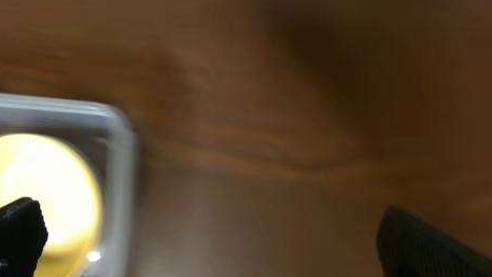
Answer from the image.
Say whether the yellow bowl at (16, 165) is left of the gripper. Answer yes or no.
yes
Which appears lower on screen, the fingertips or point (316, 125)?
the fingertips
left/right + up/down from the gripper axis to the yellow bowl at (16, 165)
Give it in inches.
5.7 left; 3.2 down
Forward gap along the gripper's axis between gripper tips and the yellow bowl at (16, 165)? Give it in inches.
5.8
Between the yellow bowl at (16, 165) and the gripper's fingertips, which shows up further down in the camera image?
the gripper's fingertips
